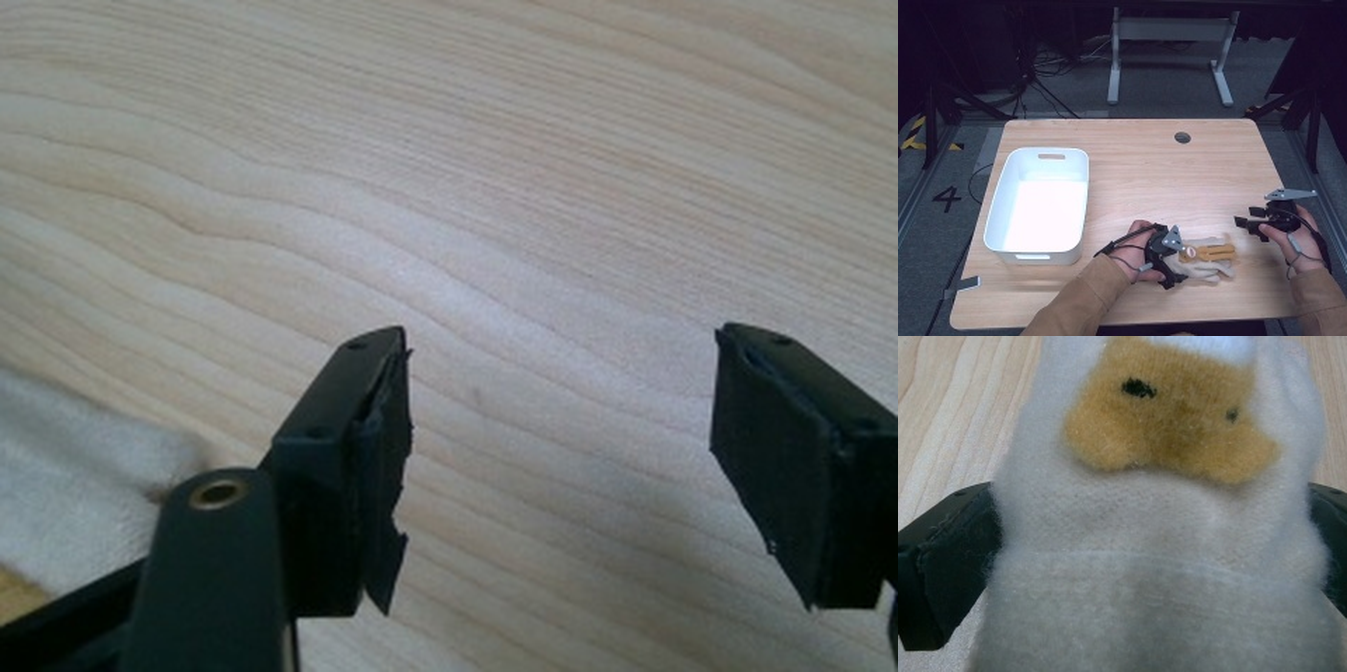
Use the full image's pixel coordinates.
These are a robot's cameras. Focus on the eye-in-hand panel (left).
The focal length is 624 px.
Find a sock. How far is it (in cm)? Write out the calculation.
Position in the image: (21, 473)
Edges: (3, 561), (60, 393)
Size in pixels = √((60 - 3)² + (561 - 393)²) = 177 px
Actual size ≈ 3.9 cm
Depth = focal length × actual size / size in pixels = 624 × 3.9 / 177 = 13.7 cm
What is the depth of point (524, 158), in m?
0.173
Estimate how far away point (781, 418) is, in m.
0.079
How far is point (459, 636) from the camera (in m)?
0.120
